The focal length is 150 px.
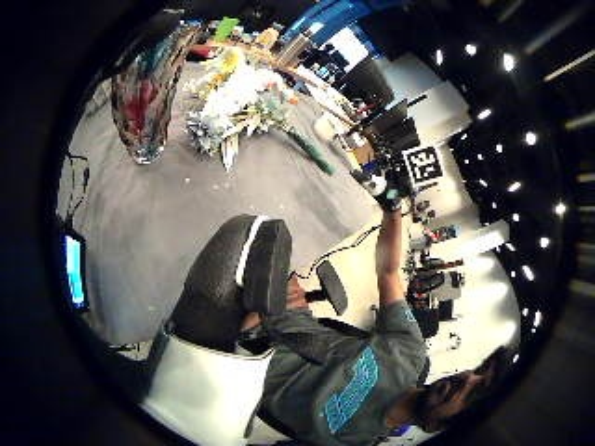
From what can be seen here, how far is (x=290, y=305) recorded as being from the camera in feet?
1.214
